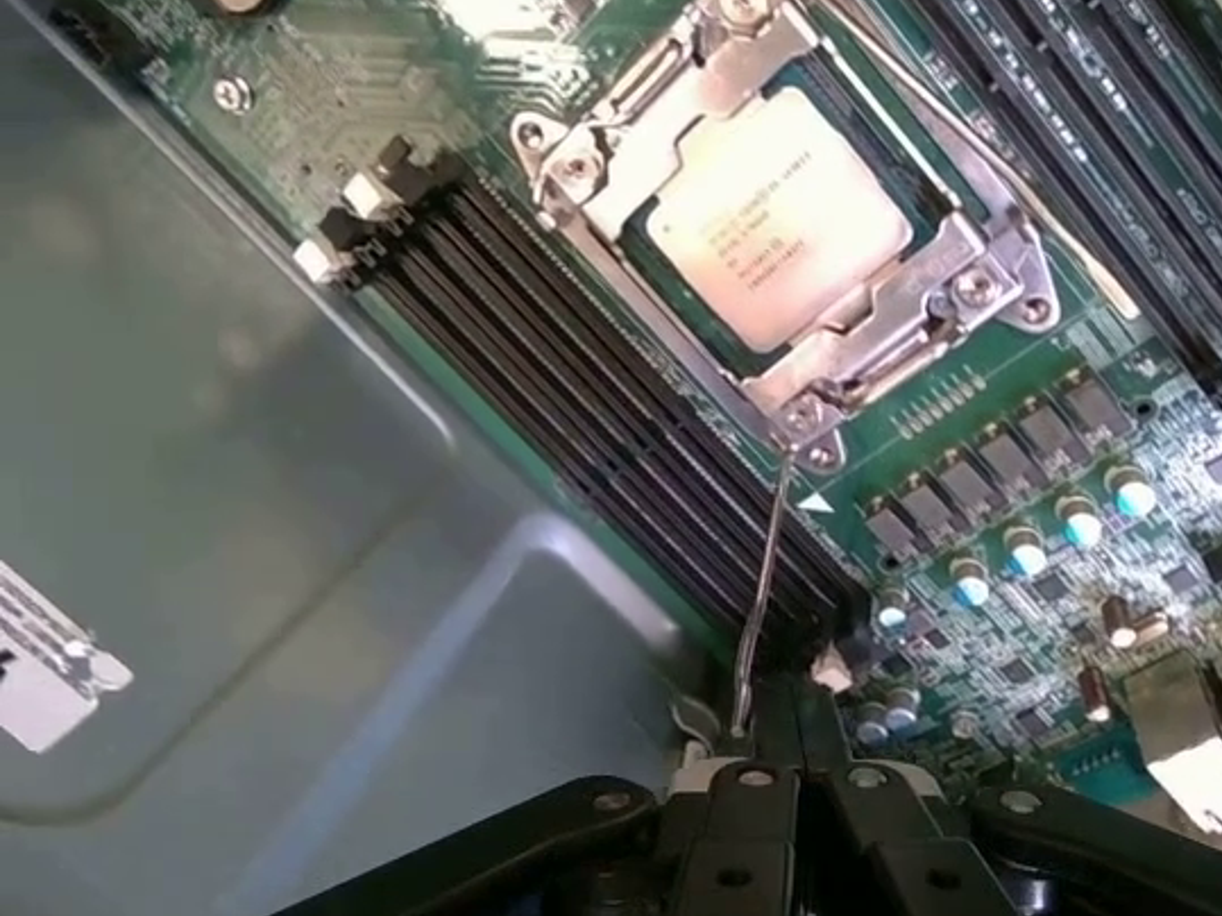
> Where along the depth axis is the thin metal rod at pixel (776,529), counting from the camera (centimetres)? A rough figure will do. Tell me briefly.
The distance from the camera to the thin metal rod at pixel (776,529) is 21 cm.
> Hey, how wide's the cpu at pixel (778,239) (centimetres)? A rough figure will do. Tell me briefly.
The span of the cpu at pixel (778,239) from edge to edge is 4 cm.
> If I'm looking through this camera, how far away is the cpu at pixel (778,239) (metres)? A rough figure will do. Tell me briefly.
Along the camera's viewing axis, the cpu at pixel (778,239) is 0.18 m out.
